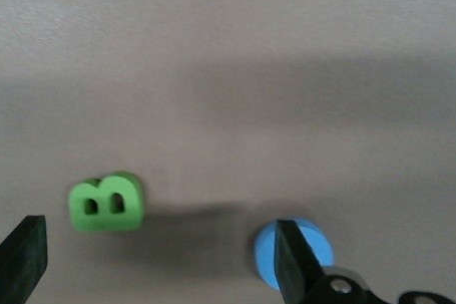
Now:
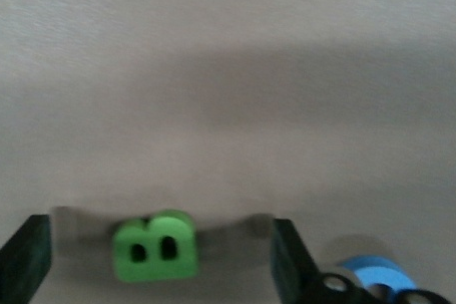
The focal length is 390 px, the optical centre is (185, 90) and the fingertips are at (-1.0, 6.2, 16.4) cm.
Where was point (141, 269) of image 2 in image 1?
[93, 220]
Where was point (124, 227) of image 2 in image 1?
[80, 184]
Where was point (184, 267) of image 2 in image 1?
[130, 219]
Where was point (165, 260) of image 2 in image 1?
[114, 213]
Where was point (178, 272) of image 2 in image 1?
[124, 224]
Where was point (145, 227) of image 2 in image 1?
[97, 184]
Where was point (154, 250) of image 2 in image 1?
[104, 204]
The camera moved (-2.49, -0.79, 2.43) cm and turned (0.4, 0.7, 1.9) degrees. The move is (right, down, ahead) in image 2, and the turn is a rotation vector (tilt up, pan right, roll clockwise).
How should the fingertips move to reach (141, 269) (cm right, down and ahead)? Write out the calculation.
In image 1: (93, 220)
Lens distortion: small
With the camera's turn undone = (93, 220) rotated by (-0.4, -0.7, -1.9) degrees = (92, 226)
Parallax in x = 92 - 141 = -49 px
Pixels from centre = 92 - 185 = -93 px
Depth = (focal length * move right - pixels from centre * move ahead) / parallax = (390 * (-2.49) - (-93) * 2.43) / (-49) = (-971.1 - (-225.99)) / (-49) = -745.11 / (-49) = 15.2 cm
Right of the camera = (x - centre x) * depth / focal length = (141 - 185) * 15.2 / 390 = -1.7 cm
Down from the camera = (y - centre y) * depth / focal length = (269 - 90) * 15.2 / 390 = 7.0 cm
From the fingertips = (right, down, depth) - fingertips = (-1.7, 7.0, 15.2) - (-1.0, 6.2, 16.4) = (-0.7, 0.8, -1.2) cm
Is that point where the fingertips would close? yes
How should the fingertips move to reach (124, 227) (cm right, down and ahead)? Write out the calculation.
In image 1: (80, 184)
Lens distortion: small
With the camera's turn undone = (80, 184) rotated by (-0.4, -0.7, -1.9) degrees = (78, 191)
Parallax in x = 78 - 124 = -46 px
Pixels from centre = 78 - 185 = -107 px
Depth = (focal length * move right - pixels from centre * move ahead) / parallax = (390 * (-2.49) - (-107) * 2.43) / (-46) = (-971.1 - (-260.01)) / (-46) = -711.09 / (-46) = 15.5 cm
Right of the camera = (x - centre x) * depth / focal length = (124 - 185) * 15.5 / 390 = -2.4 cm
Down from the camera = (y - centre y) * depth / focal length = (227 - 90) * 15.5 / 390 = 5.4 cm
From the fingertips = (right, down, depth) - fingertips = (-2.4, 5.4, 15.5) - (-1.0, 6.2, 16.4) = (-1.4, -0.8, -0.9) cm
Is that point where the fingertips would close? yes
